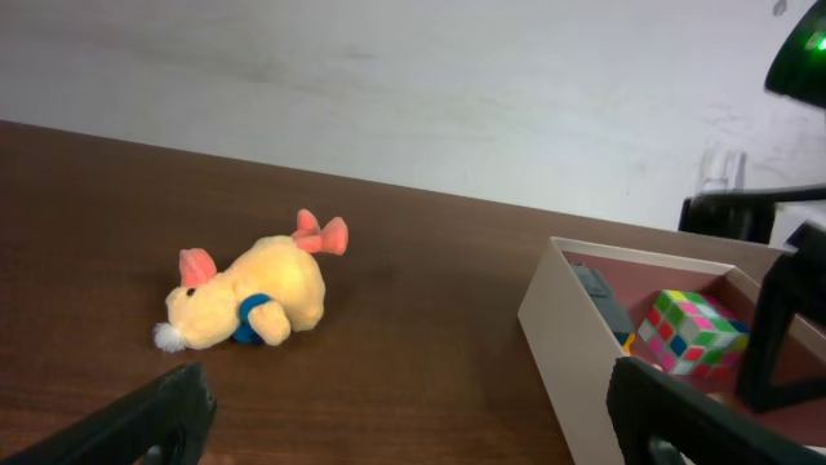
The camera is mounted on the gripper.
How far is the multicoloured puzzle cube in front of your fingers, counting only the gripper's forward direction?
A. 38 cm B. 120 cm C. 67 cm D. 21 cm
D. 21 cm
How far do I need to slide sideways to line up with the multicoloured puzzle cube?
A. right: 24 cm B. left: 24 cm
A. right: 24 cm
